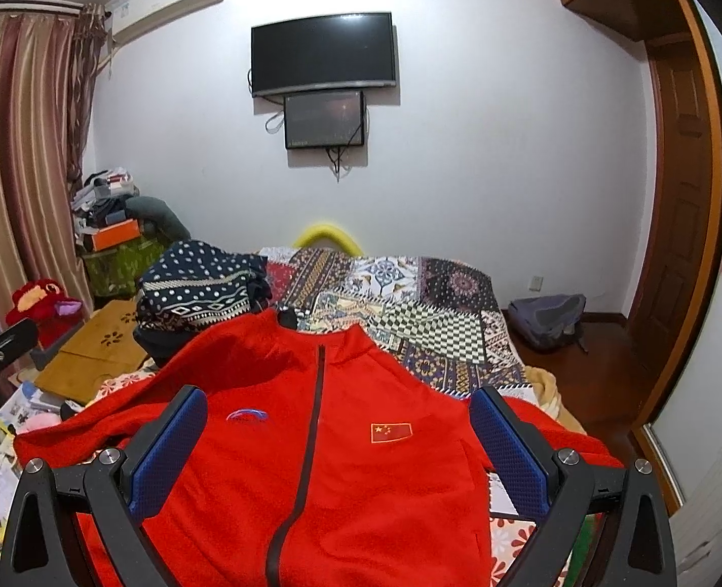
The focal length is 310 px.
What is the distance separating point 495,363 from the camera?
0.612 m

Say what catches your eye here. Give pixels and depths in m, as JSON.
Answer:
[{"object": "patchwork bedspread", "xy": [421, 317], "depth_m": 0.765}, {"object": "large red zip jacket", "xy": [325, 464], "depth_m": 0.333}, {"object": "grey backpack", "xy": [549, 317], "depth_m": 1.398}]

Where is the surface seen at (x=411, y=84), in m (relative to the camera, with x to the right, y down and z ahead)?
(0.268, -1.019, 1.268)

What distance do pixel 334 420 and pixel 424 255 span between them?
133.9cm

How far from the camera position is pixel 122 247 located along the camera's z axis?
1.251m

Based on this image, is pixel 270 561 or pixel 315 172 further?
pixel 315 172

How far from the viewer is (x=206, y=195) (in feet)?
5.142

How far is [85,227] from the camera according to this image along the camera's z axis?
4.076 feet

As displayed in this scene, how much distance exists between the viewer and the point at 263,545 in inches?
6.61

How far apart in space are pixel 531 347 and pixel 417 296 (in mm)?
1044

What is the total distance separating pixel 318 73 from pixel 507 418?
1.588m

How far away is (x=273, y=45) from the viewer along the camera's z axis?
115.0 cm

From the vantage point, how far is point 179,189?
155.2 centimetres

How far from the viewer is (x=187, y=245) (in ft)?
1.761

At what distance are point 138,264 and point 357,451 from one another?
1598mm

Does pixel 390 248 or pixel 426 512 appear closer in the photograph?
pixel 426 512

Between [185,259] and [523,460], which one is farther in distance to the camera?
[185,259]

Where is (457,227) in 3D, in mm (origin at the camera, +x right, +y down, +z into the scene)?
(510, -345, 1567)
